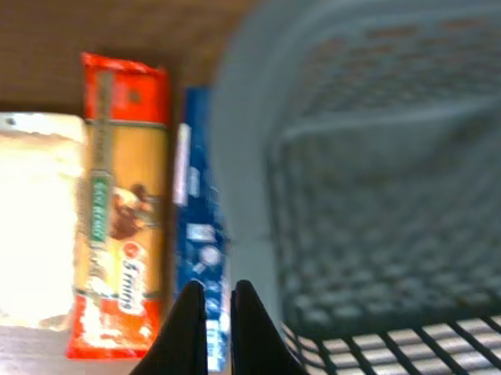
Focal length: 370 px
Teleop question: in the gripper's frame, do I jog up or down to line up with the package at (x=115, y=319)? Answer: down
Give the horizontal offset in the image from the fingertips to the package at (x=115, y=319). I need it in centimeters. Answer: 12.2cm to the left
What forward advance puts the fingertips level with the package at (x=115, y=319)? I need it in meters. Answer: 0.206m
